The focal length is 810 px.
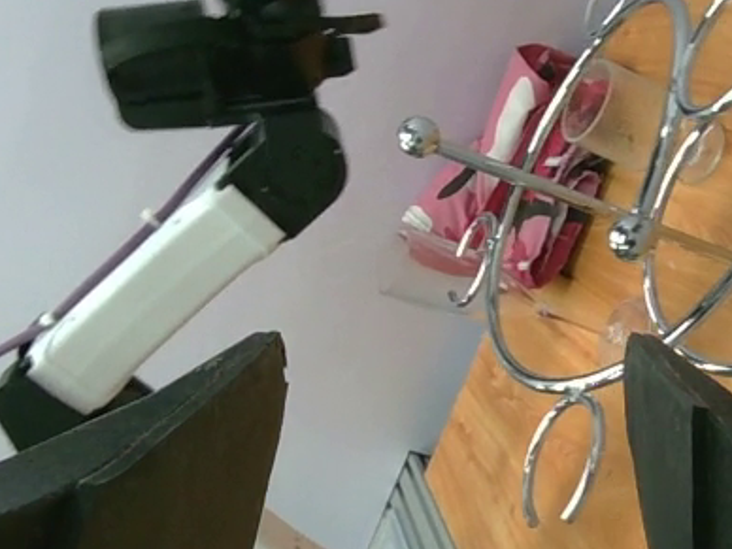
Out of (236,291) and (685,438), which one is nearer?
(685,438)

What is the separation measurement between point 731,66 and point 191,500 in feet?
2.10

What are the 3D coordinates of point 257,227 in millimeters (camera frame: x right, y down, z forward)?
(-64, -29, 514)

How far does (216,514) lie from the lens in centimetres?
11.6

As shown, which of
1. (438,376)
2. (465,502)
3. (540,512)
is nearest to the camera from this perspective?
(540,512)

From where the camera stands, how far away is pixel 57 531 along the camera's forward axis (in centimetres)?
7.6

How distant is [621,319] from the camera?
66.0cm

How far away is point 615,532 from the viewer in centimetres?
58.5

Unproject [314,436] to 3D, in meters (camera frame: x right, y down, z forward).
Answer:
(-0.057, 0.193, 0.995)

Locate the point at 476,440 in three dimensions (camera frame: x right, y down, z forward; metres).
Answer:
(0.119, 0.175, 0.855)

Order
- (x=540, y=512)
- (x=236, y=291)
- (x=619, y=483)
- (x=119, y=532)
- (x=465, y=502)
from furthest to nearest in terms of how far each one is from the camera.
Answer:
(x=236, y=291) → (x=465, y=502) → (x=540, y=512) → (x=619, y=483) → (x=119, y=532)

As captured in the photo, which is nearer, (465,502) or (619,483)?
(619,483)

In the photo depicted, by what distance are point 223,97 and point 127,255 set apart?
0.13 metres

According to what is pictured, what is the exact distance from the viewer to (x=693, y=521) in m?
0.09

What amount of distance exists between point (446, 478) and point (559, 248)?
301 millimetres

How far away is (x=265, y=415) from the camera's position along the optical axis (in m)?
0.14

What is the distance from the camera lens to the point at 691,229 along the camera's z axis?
1.994 ft

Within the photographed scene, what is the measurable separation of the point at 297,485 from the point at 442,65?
52.7 cm

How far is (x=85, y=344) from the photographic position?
54.3 cm

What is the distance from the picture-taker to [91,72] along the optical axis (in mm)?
843

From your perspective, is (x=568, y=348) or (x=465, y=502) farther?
(x=465, y=502)

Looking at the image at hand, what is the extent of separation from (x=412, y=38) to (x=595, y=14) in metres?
0.22

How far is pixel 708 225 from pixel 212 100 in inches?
14.60
